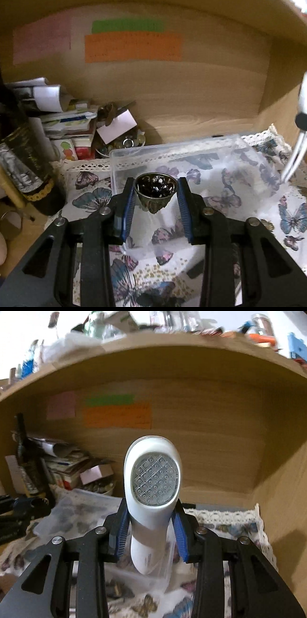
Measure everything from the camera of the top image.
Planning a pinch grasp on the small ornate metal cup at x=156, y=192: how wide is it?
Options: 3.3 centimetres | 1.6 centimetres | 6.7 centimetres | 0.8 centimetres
3.3 centimetres

